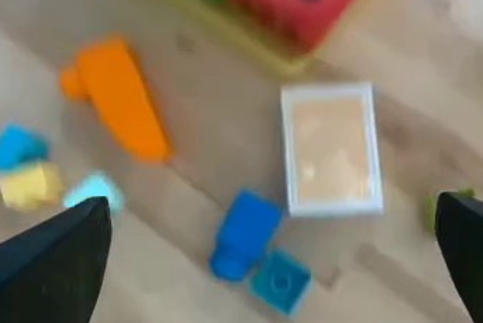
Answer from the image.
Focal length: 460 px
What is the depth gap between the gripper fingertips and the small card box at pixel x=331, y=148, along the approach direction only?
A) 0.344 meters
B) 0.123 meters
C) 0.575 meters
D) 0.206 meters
D) 0.206 meters

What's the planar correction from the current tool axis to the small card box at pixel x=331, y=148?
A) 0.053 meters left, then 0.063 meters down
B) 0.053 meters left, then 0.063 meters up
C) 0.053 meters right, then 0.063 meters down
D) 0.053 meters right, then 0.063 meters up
C) 0.053 meters right, then 0.063 meters down

